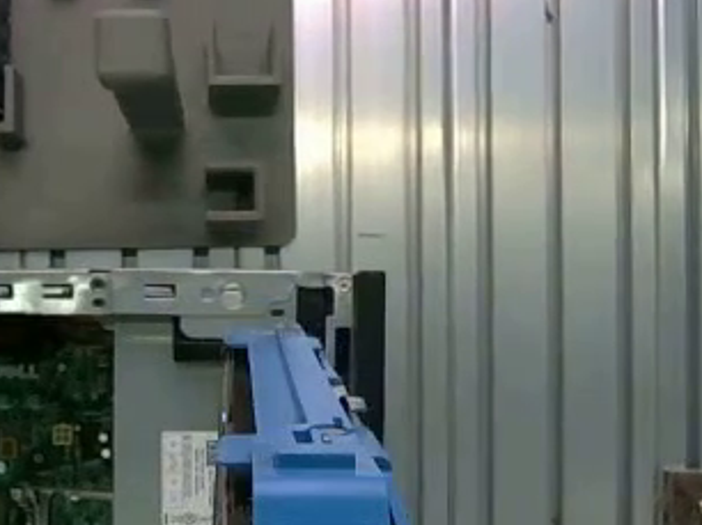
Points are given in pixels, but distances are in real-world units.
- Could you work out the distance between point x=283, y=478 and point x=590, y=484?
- 44.5 cm
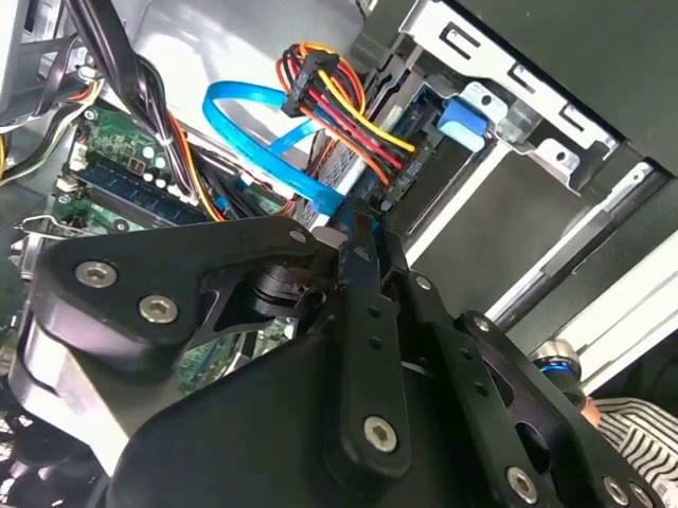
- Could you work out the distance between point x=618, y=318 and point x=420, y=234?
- 33.2 cm
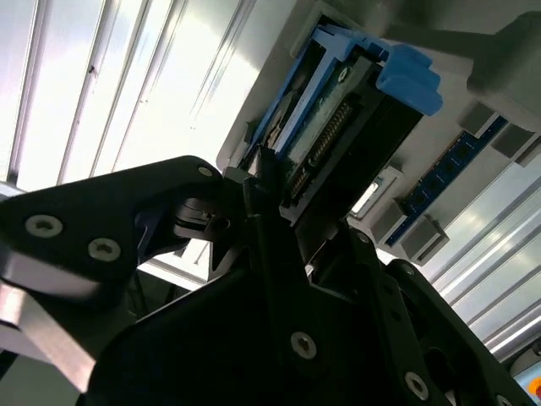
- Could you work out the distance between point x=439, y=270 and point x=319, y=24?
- 26.4 cm
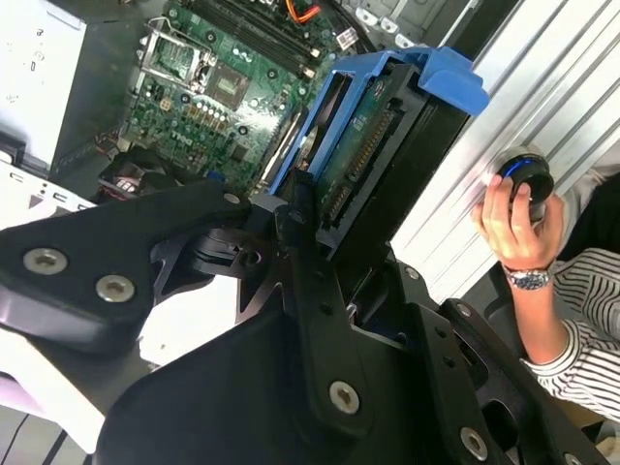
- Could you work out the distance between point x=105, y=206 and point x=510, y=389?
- 10.5 cm
